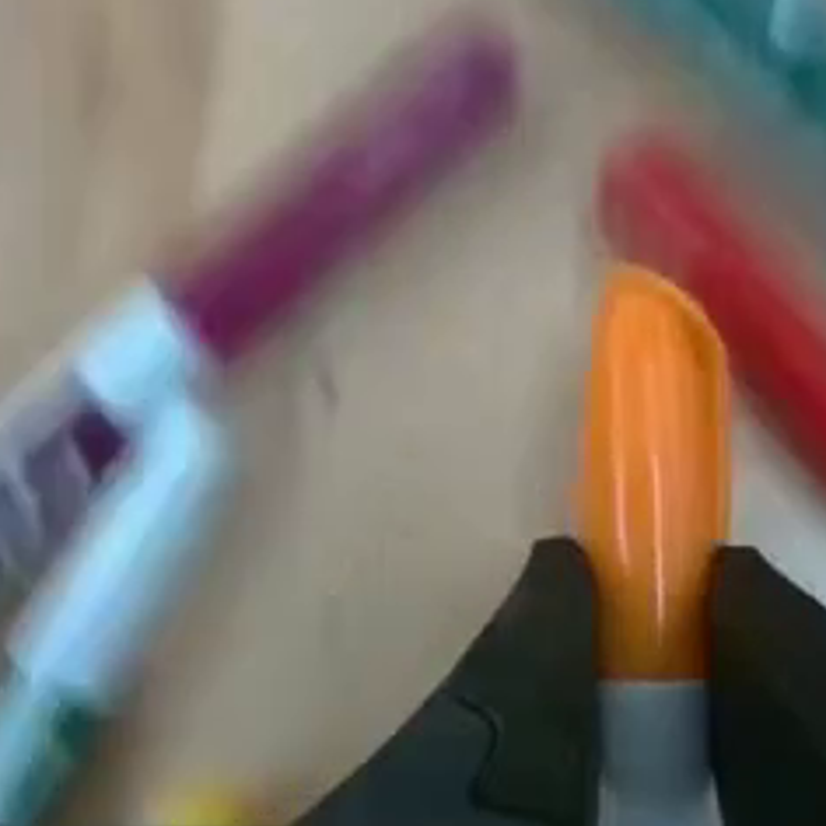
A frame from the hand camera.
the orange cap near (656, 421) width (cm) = 1.3
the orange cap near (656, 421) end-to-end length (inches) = 1.4
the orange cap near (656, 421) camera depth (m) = 0.102
